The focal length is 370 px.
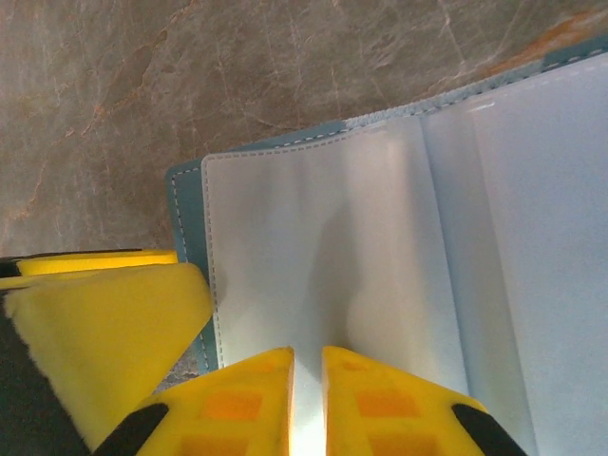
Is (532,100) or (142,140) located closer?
(532,100)

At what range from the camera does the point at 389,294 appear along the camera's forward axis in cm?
8.7

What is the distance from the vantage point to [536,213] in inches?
2.79

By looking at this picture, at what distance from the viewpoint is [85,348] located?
2.80 inches

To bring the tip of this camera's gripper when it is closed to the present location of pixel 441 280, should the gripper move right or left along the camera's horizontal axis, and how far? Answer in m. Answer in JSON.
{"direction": "right", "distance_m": 0.029}

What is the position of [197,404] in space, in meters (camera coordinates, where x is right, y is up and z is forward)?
(-0.020, -0.032, 0.065)

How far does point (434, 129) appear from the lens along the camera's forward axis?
81mm

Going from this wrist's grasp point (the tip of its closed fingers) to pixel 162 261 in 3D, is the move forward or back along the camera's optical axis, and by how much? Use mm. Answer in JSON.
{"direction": "forward", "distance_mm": 32}

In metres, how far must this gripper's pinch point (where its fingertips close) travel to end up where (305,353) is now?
0.010

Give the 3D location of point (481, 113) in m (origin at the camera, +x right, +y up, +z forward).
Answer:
(0.035, 0.023, 0.075)

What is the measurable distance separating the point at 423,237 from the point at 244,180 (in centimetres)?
5.2

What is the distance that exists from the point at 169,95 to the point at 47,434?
0.414 feet

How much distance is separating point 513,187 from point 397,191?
2.3 centimetres

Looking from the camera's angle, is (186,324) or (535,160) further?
(186,324)

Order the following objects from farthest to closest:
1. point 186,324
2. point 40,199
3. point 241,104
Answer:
1. point 40,199
2. point 241,104
3. point 186,324

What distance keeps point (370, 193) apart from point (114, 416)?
0.234 ft

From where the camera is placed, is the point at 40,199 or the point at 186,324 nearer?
the point at 186,324

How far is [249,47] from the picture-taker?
0.401ft

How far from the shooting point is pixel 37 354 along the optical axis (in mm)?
67

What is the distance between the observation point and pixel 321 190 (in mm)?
96

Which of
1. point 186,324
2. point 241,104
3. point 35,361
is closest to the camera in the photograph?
point 35,361

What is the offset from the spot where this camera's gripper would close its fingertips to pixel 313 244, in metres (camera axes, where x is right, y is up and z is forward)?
(0.001, 0.030, 0.005)

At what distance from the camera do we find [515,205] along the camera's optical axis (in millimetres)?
73

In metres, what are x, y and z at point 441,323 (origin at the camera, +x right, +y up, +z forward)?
(0.030, -0.022, 0.083)

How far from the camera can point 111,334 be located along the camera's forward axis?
76 mm

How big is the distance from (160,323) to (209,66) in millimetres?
95

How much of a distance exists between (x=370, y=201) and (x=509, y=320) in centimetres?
3.9
